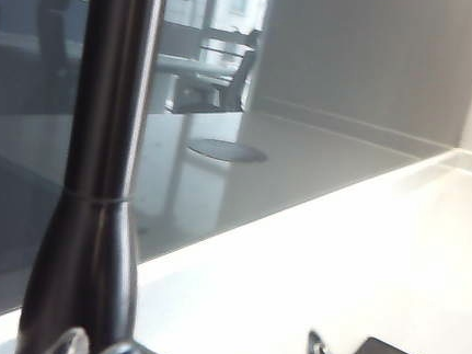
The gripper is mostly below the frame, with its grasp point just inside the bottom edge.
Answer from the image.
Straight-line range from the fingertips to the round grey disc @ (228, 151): 318 millimeters.
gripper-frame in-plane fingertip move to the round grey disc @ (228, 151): Left 6 millimeters, down 121 millimeters.
